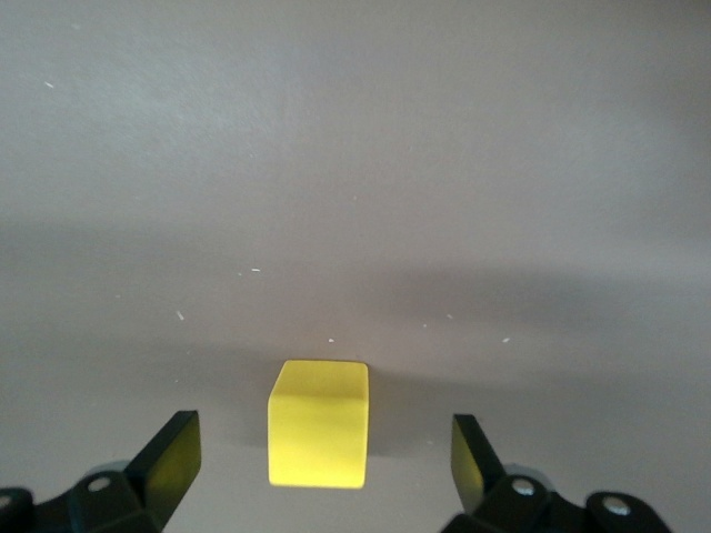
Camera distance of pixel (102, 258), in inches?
9.8 inches.
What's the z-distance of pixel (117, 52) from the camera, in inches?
9.0 inches.
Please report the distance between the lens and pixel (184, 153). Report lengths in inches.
9.3 inches.
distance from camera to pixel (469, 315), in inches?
9.9 inches.
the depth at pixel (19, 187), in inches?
9.6 inches.
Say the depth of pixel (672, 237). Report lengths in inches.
9.5 inches.
